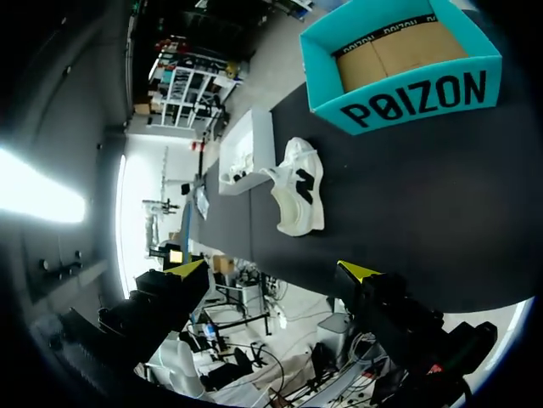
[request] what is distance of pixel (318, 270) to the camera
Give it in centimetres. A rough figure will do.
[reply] I'd say 49 cm.
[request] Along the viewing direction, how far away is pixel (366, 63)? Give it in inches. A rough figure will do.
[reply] Somewhere near 13 in.
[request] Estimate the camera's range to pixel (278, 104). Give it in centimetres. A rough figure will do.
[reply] 67 cm, roughly.
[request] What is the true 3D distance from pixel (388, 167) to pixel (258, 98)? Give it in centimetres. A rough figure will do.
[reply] approx 264 cm
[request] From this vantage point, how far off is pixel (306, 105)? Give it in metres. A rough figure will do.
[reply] Looks like 0.54 m.
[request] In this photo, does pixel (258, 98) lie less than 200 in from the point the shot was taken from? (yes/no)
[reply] Yes.
